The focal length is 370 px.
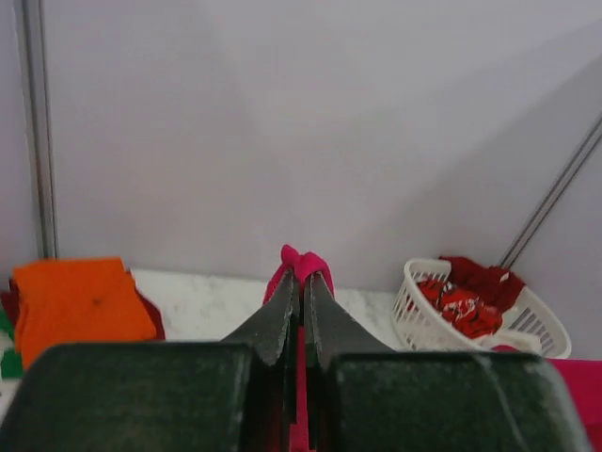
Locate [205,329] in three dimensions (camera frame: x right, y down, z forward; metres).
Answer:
(-0.218, 0.220, 0.795)

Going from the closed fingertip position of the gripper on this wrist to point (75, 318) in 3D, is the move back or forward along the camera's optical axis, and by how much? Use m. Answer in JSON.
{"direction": "forward", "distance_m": 0.459}

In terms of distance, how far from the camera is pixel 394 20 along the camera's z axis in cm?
68.0

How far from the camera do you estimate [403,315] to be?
0.909 metres

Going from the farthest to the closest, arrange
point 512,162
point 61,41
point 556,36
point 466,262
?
point 466,262 > point 512,162 > point 556,36 > point 61,41

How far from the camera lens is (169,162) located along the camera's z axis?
2.484 feet

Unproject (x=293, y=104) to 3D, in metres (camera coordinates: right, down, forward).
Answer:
(-0.025, -0.244, 0.738)

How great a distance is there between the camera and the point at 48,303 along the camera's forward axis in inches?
23.71

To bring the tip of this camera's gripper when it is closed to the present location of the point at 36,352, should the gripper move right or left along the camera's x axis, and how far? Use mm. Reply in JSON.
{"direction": "left", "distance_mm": 406}

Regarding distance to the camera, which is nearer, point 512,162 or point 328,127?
point 328,127

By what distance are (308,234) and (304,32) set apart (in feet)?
1.482

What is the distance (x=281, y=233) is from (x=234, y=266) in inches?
5.92

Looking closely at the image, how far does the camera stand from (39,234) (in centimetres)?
76.6

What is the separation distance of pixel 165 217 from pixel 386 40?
1.929ft

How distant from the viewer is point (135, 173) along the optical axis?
75.7cm

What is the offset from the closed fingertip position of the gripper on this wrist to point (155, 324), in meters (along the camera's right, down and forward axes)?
(-0.283, 0.165, 0.542)

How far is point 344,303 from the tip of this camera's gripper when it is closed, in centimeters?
87.5

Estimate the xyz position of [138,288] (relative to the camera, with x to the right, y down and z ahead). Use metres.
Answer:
(-0.383, 0.140, 0.838)

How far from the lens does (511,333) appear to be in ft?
3.036

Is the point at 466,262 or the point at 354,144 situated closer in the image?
the point at 354,144

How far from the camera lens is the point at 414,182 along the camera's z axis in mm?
895

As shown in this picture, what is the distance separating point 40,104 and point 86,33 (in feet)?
0.490

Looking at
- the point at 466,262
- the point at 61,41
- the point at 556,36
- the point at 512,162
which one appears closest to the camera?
the point at 61,41

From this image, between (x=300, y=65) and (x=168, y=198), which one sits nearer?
(x=300, y=65)

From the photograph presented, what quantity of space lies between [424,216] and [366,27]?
0.483 meters

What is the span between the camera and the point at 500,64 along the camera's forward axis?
768 millimetres

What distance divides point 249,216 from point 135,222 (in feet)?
0.826
